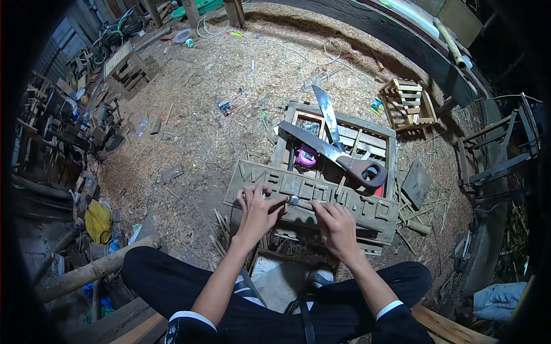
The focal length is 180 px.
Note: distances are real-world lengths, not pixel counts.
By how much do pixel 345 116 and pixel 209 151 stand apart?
2.398 ft

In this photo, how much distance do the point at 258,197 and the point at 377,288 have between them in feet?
1.141

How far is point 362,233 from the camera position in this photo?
440 mm

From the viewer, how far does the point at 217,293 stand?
11.33 inches

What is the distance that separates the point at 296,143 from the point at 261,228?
0.877 ft

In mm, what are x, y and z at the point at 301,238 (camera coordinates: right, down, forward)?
(52, 163, 452)

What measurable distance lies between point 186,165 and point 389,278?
40.76 inches

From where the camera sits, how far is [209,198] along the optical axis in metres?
0.872

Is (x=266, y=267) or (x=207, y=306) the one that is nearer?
(x=207, y=306)

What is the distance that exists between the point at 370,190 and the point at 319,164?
6.84 inches

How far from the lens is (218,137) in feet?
3.079

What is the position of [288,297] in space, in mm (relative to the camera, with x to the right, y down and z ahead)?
(25, 471, 574)

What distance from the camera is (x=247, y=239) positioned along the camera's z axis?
36.1 cm

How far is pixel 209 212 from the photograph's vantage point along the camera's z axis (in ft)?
2.822

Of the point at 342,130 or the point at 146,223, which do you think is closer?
the point at 342,130

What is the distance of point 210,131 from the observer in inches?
37.17

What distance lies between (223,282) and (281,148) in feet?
1.254

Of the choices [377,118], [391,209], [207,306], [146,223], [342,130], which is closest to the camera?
[207,306]

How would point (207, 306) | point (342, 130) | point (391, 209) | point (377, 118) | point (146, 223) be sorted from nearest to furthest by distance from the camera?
1. point (207, 306)
2. point (391, 209)
3. point (342, 130)
4. point (146, 223)
5. point (377, 118)

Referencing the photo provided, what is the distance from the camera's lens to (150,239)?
2.280 ft

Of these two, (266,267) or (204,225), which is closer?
(266,267)

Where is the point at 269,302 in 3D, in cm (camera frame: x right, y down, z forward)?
(-4.8, 49.0, 55.9)

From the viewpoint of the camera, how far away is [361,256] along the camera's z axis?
1.097 feet
